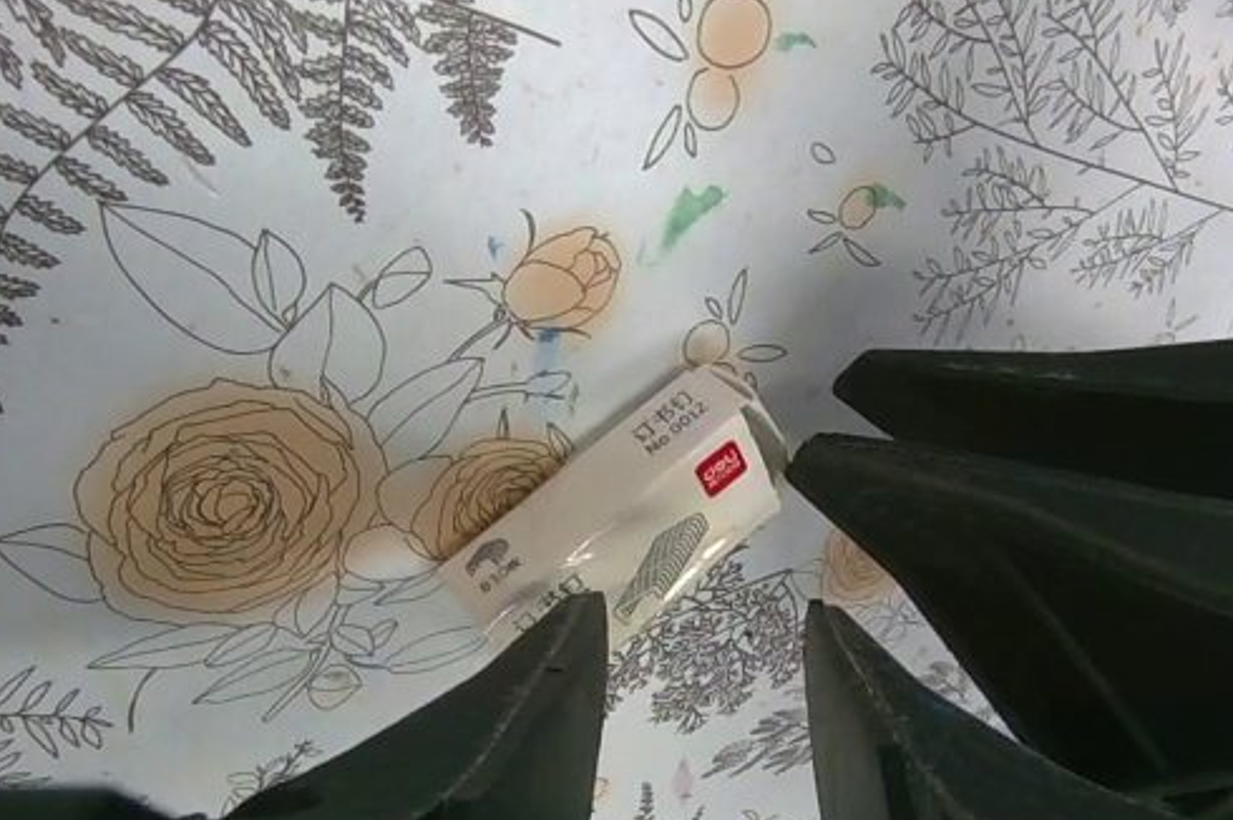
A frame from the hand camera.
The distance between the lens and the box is 6 in.
